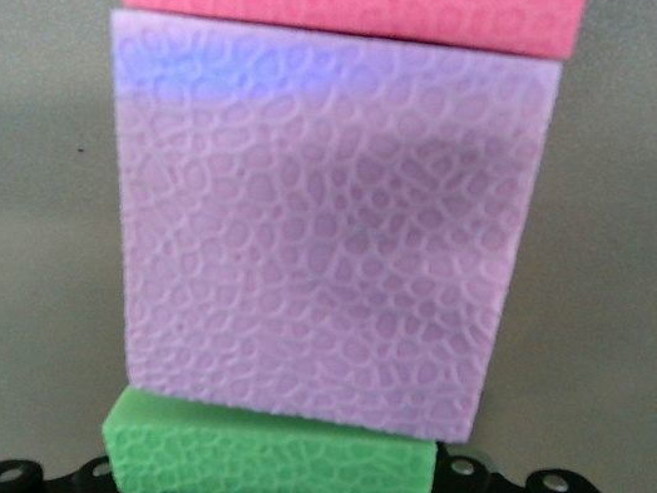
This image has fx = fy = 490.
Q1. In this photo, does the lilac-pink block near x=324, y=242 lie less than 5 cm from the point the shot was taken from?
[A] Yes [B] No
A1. B

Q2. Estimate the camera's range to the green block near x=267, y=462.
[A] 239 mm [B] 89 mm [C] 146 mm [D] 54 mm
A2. B

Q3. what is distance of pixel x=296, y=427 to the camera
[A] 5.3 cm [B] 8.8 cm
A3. B

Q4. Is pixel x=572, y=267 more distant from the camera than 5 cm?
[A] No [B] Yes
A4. B

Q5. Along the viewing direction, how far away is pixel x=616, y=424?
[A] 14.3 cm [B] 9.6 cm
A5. A

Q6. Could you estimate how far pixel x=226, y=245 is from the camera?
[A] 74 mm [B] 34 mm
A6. A

